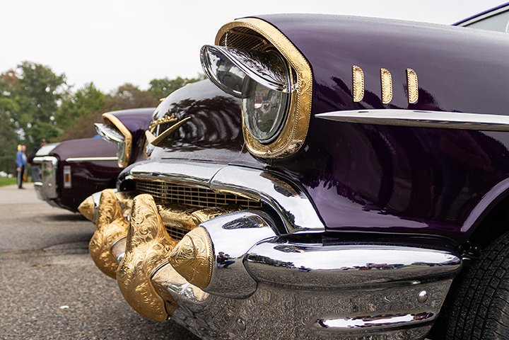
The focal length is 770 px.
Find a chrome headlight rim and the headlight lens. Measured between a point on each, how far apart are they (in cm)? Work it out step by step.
Chrome headlight rim: pixel (295, 94), depth ≈ 139.8 cm
Headlight lens: pixel (252, 86), depth ≈ 152.9 cm
Offset in the image plane ≈ 8.4 cm
Depth offset = 152.9 − 139.8 = 13.1 cm
Total distance = √(offset in the image plane² + depth offset²) = √(8.4² + 13.1²) = 15.6 cm
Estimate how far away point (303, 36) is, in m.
1.427
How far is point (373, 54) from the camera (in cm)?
142.7
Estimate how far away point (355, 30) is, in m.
1.467
